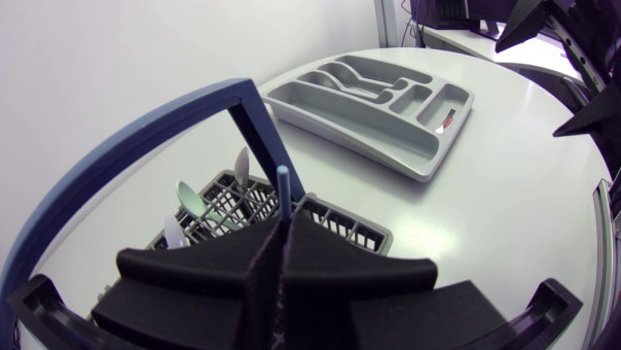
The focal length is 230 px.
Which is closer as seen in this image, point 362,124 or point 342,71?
point 362,124

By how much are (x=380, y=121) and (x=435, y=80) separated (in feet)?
0.600

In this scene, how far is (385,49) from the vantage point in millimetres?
715

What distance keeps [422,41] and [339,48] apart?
612 millimetres

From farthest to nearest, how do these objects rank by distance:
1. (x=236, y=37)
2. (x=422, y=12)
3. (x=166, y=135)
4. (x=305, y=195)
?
(x=422, y=12)
(x=236, y=37)
(x=305, y=195)
(x=166, y=135)

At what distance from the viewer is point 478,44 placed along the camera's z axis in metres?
0.703

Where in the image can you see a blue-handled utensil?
[283, 191]

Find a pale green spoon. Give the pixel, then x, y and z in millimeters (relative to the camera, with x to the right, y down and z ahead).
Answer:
(190, 197), at (-83, 16, 146)

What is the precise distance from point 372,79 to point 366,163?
305mm

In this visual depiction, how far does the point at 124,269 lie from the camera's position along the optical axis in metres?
0.037

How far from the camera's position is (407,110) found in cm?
39.6

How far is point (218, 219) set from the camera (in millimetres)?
149

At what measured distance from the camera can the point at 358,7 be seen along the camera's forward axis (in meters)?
0.875

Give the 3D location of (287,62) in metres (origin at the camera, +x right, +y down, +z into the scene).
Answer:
(-0.074, -0.378, 0.716)

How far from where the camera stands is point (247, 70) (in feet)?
2.027

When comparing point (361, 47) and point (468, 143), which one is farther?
point (361, 47)

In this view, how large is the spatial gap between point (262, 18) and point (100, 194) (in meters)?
0.673

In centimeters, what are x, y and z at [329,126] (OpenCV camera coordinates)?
(2.9, -7.2, 34.0)

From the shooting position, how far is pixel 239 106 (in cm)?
9.5
